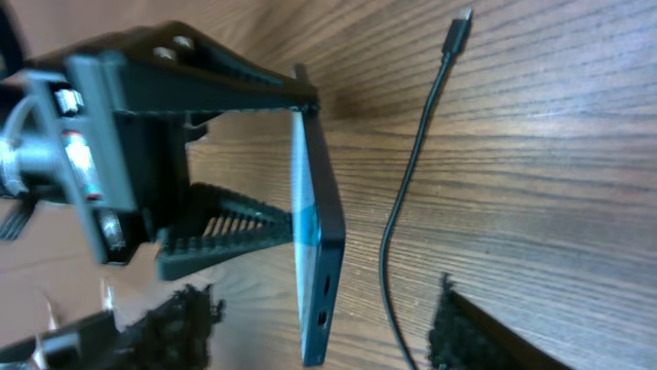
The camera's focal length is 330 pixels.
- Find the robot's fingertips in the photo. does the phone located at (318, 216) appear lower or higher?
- higher
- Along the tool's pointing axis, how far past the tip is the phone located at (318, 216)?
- approx. 1.0cm
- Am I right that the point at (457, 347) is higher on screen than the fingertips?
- no
